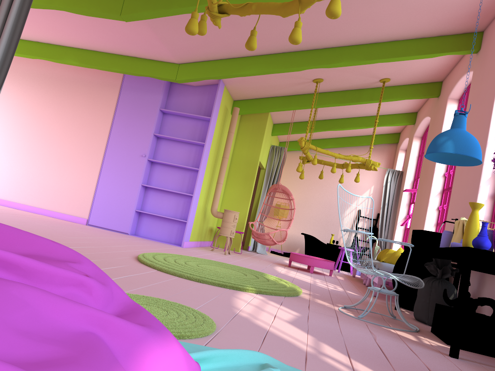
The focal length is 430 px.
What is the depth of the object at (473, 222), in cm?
352.0
